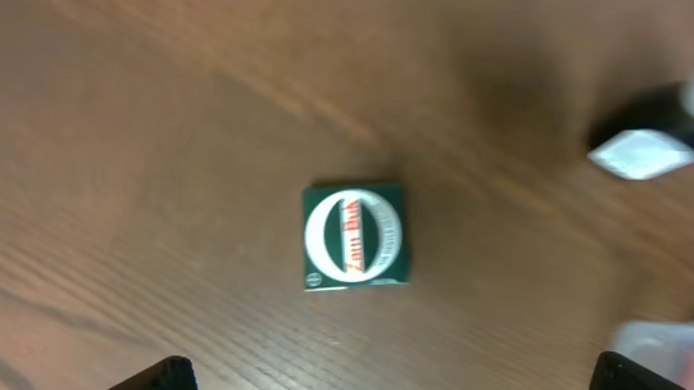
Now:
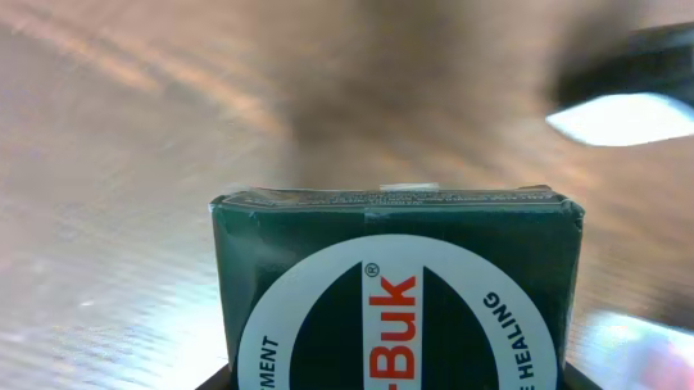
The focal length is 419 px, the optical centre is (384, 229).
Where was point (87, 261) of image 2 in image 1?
[243, 221]
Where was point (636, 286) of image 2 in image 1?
[669, 304]
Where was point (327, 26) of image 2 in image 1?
[420, 83]
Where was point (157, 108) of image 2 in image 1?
[303, 128]
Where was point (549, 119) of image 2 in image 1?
[587, 157]
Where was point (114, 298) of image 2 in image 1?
[255, 249]
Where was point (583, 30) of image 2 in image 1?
[617, 93]
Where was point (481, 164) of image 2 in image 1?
[528, 186]
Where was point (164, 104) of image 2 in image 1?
[308, 126]
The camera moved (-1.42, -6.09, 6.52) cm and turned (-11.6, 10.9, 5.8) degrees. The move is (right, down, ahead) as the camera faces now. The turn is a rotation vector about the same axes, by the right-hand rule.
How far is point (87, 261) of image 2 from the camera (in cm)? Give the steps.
In image 1: (243, 221)
Lens distortion: small
With the camera's turn undone = (243, 221) rotated by (11.6, -10.9, -5.8) degrees = (138, 150)
Shift in y = 150 - 261 = -111 px
Pixels from centre = 150 - 229 = -79 px
Depth = (focal length · move down - pixels from centre · move ahead) / shift = (419 · (-6.09) - (-79) · 6.52) / (-111) = (-2551.71 - (-515.08)) / (-111) = -2036.63 / (-111) = 18.3 cm
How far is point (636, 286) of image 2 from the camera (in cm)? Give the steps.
In image 1: (669, 304)
Lens distortion: small
With the camera's turn undone = (669, 304) rotated by (11.6, -10.9, -5.8) degrees = (564, 193)
Shift in y = 193 - 286 = -93 px
Pixels from centre = 193 - 229 = -36 px
Depth = (focal length · move down - pixels from centre · move ahead) / shift = (419 · (-6.09) - (-36) · 6.52) / (-93) = (-2551.71 - (-234.72)) / (-93) = -2316.99 / (-93) = 24.9 cm
